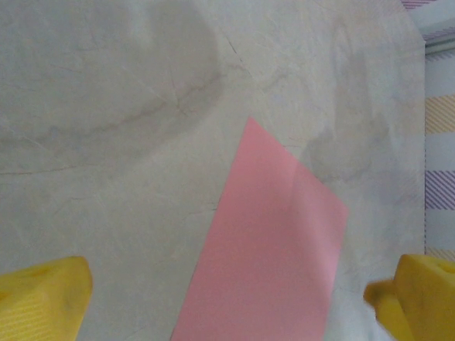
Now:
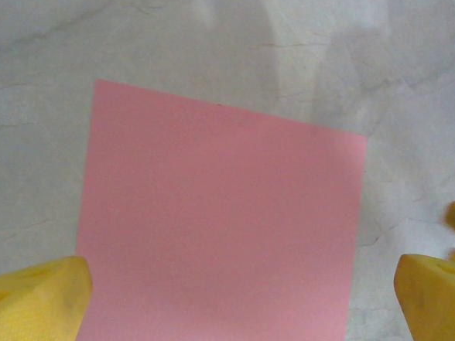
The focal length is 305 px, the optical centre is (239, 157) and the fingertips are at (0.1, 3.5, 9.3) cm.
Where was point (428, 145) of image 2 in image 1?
[354, 227]
